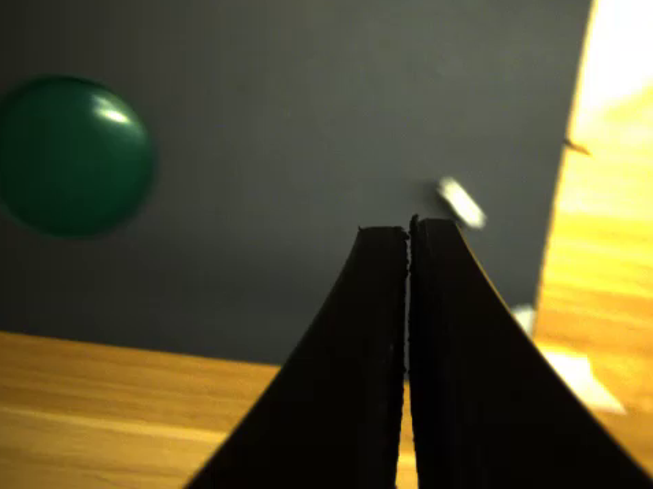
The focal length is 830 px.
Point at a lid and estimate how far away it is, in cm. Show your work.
Location: (69, 154)
Edges: (22, 83), (112, 227)
Apparent size = √((112 - 22)² + (227 - 83)²) = 170 px
True size ≈ 6.9 cm
Depth = focal length × true size / apparent size = 830 × 6.9 / 170 = 33.7 cm
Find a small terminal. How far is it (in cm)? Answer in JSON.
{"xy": [462, 202], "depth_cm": 36.1}
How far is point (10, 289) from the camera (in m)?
0.35
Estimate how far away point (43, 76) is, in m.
0.34
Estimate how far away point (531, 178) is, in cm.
37.6
